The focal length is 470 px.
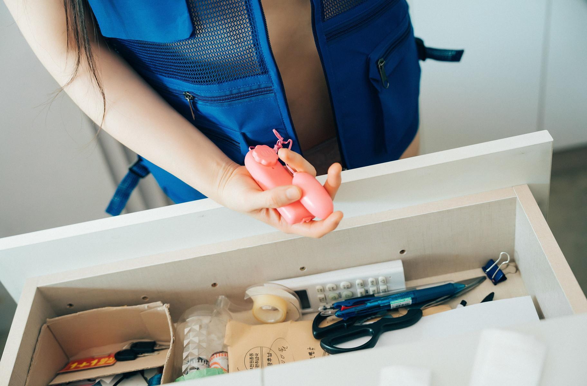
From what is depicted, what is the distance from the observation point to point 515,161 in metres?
0.57

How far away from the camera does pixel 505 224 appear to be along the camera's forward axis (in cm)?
59

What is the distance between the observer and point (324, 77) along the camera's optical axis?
685mm

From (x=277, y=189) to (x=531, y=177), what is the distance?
33 centimetres

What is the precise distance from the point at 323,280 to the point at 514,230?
0.25 m

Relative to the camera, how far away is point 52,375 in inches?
23.0

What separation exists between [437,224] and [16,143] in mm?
1023

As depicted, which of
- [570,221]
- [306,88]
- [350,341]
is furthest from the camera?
[570,221]

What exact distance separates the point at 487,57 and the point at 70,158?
4.23ft

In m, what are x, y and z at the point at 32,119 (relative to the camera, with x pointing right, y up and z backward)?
(-0.63, 0.18, -1.14)

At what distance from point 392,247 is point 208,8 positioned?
1.21 ft

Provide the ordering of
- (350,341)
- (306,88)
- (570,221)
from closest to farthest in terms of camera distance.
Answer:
1. (350,341)
2. (306,88)
3. (570,221)

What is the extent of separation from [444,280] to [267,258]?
24 cm

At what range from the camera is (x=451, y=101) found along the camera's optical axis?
62.1 inches

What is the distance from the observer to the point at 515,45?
1.49 meters

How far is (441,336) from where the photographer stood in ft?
1.68

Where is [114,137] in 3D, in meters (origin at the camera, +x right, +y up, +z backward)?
(-0.24, 0.08, -0.63)

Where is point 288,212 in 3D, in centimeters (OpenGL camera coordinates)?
(0, -2, -50)

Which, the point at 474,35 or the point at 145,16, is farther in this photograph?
the point at 474,35

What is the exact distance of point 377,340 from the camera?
54 centimetres

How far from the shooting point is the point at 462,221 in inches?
23.1

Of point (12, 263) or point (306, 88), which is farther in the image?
point (306, 88)

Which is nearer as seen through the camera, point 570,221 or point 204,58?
point 204,58
